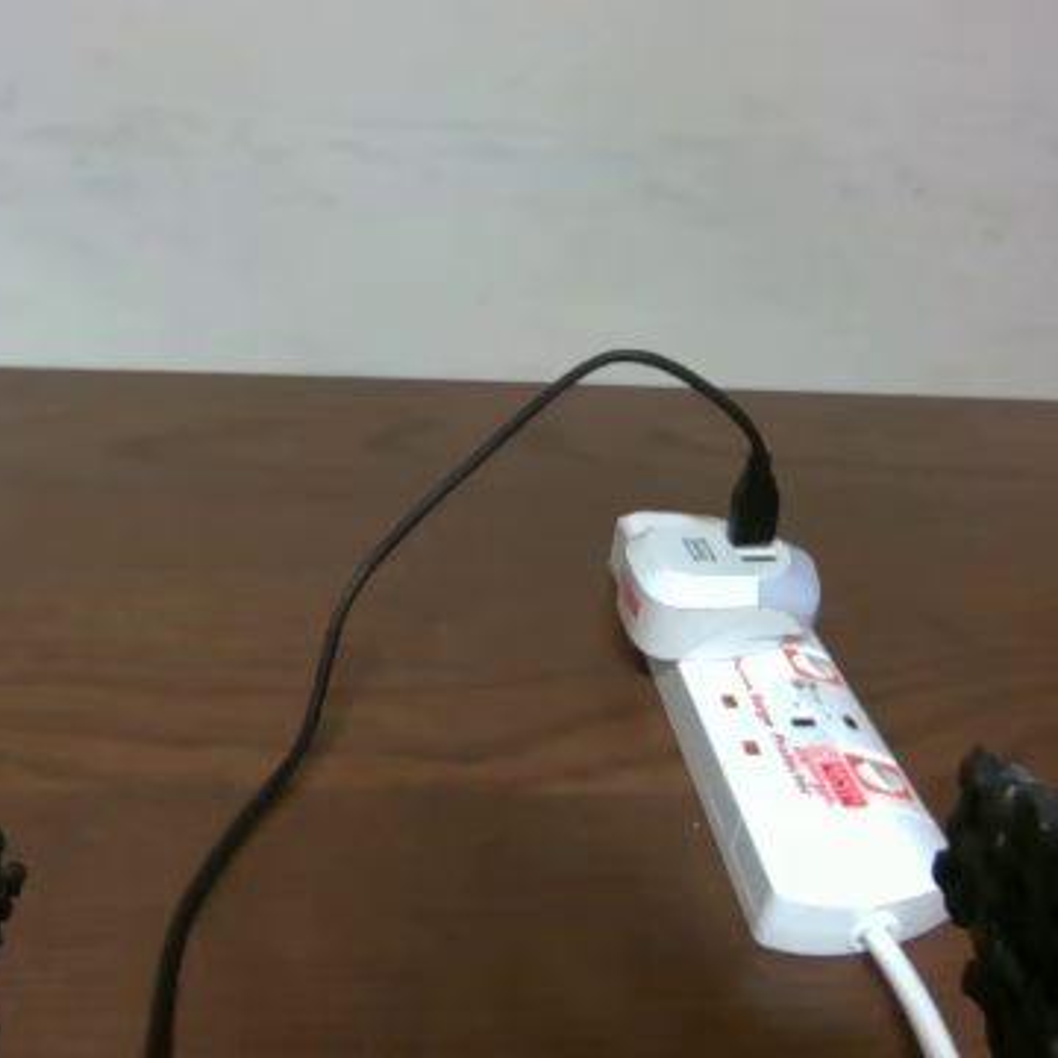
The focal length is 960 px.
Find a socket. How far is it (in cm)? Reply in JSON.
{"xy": [794, 771], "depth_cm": 29.8}
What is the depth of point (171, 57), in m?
0.52
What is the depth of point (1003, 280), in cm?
60.5
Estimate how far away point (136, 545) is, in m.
0.44
